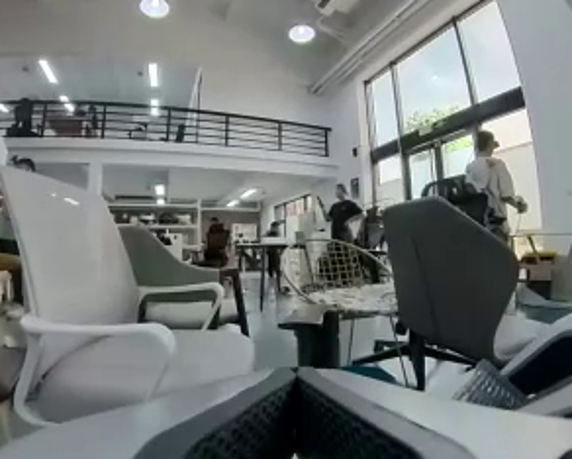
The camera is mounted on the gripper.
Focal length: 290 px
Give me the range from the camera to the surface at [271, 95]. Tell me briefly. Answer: The depth is 4.94 meters.
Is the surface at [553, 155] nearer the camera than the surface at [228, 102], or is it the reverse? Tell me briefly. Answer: The surface at [553, 155] is the nearer one.
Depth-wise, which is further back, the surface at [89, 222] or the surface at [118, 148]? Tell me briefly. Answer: The surface at [118, 148] is more distant.
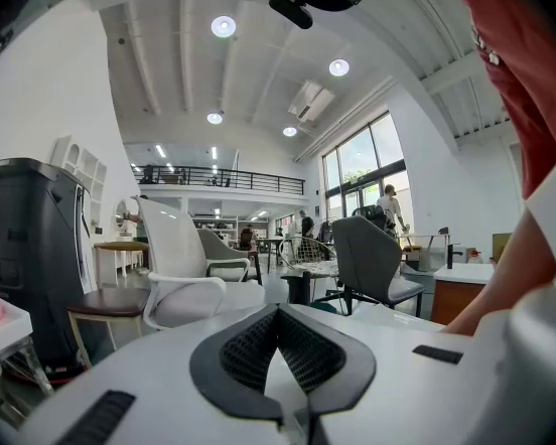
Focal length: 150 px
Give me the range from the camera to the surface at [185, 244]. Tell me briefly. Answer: The depth is 0.70 meters.
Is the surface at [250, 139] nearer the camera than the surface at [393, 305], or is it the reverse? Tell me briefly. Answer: The surface at [393, 305] is the nearer one.
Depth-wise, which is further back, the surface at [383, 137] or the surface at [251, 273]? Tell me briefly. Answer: The surface at [383, 137] is more distant.
